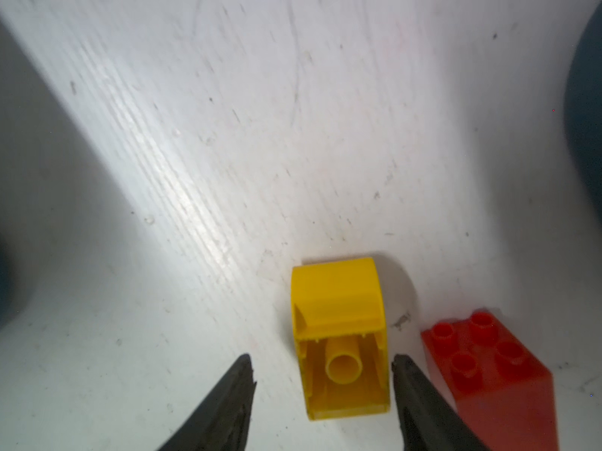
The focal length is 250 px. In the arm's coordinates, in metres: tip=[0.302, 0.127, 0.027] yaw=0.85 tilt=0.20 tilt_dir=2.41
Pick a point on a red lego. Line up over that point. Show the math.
Red lego: at (500, 382)
Spot straight below the gripper: (317, 365)
Offset right in the image ~ 0.060 m
Offset up in the image ~ 0.004 m
Image right, in the arm's axes = (cos(yaw), sin(yaw)) = (cos(0.85), sin(0.85)) = (0.660, 0.751)
Image up, in the arm's axes = (-sin(yaw), cos(yaw)) = (-0.751, 0.660)
Move = offset right * image right + offset up * image up = 0.060 * (0.660, 0.751) + 0.004 * (-0.751, 0.660) = (0.037, 0.048) m
New position = tip + move = (0.302, 0.127) + (0.037, 0.048) = (0.339, 0.175) m
Length of the move = sqrt(0.037**2 + 0.048**2) = 0.061 m
Lined up to begin with (within 0.02 m)? 0.061 >= 0.02, so no
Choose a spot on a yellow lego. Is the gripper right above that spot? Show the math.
Yellow lego: at (336, 301)
Spot straight below the gripper: (317, 365)
Offset right in the image ~ 0.007 m
Offset up in the image ~ 0.025 m
Image right, in the arm's axes = (cos(yaw), sin(yaw)) = (cos(0.85), sin(0.85)) = (0.660, 0.751)
Image up, in the arm's axes = (-sin(yaw), cos(yaw)) = (-0.751, 0.660)
Move = offset right * image right + offset up * image up = 0.007 * (0.660, 0.751) + 0.025 * (-0.751, 0.660) = (-0.014, 0.022) m
New position = tip + move = (0.302, 0.127) + (-0.014, 0.022) = (0.288, 0.149) m
Length of the move = sqrt((-0.014)**2 + 0.022**2) = 0.026 m
Lined up (within 0.02 m)? 0.026 >= 0.02, so no
